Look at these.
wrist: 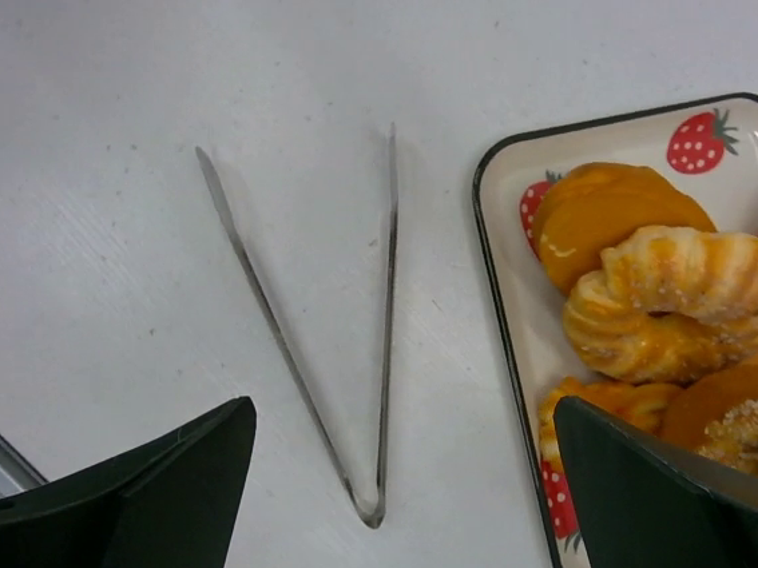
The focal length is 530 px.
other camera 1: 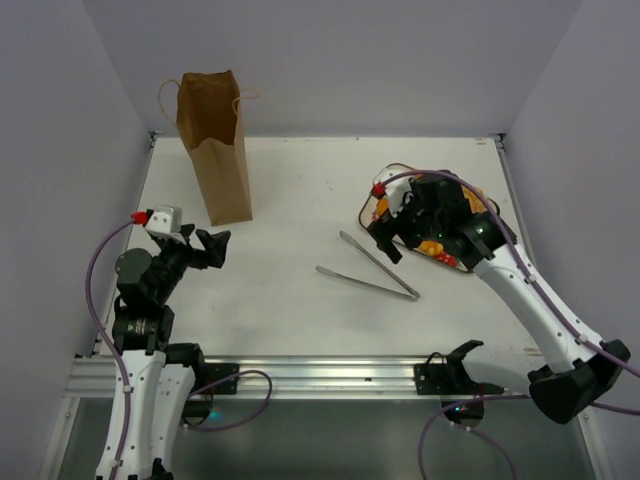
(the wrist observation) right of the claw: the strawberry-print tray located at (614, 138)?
Yes.

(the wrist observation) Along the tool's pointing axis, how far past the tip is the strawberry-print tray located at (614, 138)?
Approximately 27.8 cm.

